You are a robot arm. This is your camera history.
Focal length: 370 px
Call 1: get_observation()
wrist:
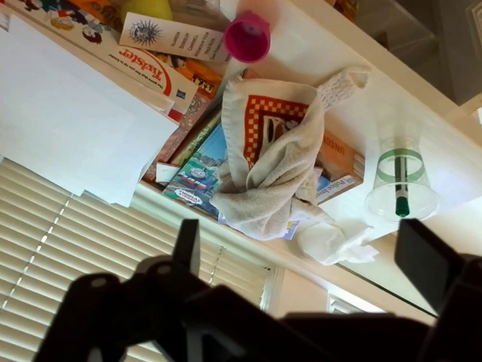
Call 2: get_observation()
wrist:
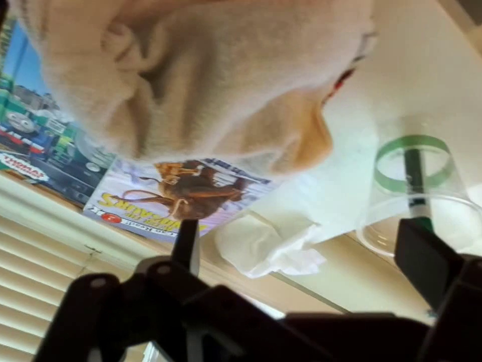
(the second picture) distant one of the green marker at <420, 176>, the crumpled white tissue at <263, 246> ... the crumpled white tissue
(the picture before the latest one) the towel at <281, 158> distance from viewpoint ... 49.0 centimetres
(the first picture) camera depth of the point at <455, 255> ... 12.8 centimetres
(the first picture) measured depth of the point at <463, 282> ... 10.3 centimetres
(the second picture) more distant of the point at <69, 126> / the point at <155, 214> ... the point at <155, 214>
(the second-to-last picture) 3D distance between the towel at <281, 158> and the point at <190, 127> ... 15.9 centimetres
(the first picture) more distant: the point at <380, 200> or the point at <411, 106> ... the point at <380, 200>
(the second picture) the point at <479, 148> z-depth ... 35.1 centimetres
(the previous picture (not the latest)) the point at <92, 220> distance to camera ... 67.4 centimetres
